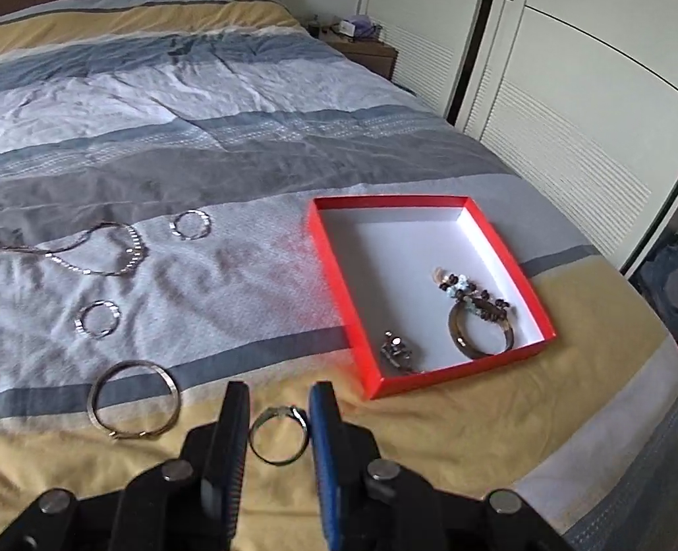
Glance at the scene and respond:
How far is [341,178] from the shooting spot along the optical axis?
1.664ft

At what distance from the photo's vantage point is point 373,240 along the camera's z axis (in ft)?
1.439

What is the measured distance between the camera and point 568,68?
3.395ft

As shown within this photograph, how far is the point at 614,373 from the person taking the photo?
0.382 meters

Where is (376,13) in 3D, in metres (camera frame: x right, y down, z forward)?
(0.236, -1.318, 1.738)

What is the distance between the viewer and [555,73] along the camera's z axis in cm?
108.5

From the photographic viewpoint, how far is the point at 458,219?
0.495 metres

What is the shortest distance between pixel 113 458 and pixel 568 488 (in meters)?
0.363

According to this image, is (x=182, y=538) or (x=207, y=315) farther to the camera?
(x=207, y=315)

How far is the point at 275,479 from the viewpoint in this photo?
0.246 meters

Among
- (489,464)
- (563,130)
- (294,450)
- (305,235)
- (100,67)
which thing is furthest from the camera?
(563,130)

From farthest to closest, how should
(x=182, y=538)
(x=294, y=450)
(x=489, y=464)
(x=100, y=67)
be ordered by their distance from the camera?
(x=100, y=67), (x=489, y=464), (x=294, y=450), (x=182, y=538)

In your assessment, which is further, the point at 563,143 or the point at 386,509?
the point at 563,143

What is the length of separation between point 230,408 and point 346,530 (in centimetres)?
4.5

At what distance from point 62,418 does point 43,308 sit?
11.2 centimetres

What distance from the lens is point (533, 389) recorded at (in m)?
0.347

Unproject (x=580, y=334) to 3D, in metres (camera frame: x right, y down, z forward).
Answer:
(0.287, 0.065, 0.413)

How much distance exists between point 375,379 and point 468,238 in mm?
258

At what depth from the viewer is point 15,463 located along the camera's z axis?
0.190 metres

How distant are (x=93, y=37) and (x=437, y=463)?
4.388 feet

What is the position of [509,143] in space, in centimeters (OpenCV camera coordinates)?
(64.3, -48.3, 135.0)

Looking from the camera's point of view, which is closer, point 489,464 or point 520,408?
point 489,464

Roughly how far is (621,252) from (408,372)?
1101 millimetres
